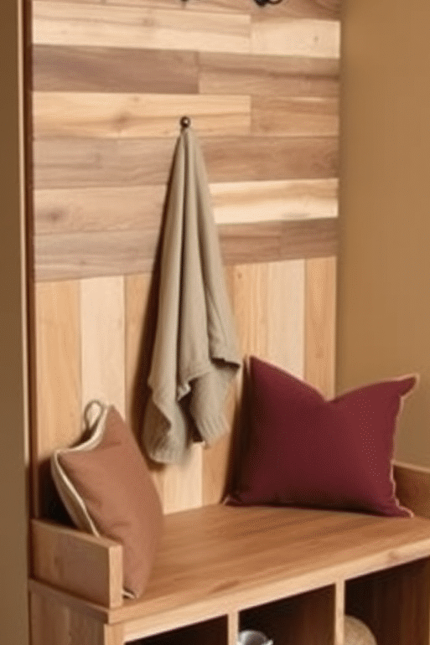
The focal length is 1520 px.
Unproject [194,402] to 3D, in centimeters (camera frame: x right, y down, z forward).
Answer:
(-5, 19, 355)

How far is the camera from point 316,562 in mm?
3386

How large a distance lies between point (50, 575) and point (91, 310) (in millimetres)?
595

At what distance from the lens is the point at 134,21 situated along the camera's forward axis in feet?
11.3

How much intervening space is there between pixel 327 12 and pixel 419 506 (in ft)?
4.28

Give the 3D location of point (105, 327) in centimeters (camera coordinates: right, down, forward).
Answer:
(-25, 1, 344)

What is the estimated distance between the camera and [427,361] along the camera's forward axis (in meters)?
3.98

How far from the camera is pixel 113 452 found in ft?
10.8

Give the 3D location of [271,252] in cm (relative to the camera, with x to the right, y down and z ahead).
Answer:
(14, -18, 387)

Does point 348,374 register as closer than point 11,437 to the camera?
No

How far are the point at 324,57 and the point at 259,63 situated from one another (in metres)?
0.29

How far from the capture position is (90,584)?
3099 mm

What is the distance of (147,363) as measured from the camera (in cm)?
355

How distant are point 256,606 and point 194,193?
96 cm

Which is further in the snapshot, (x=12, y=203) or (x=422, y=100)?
(x=422, y=100)

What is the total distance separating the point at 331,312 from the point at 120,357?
0.80 metres

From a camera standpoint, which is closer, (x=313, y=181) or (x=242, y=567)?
(x=242, y=567)

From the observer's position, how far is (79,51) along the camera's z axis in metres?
3.32

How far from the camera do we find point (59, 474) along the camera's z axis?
3189mm

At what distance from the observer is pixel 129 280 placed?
3.48 meters

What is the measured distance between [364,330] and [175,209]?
33.0 inches
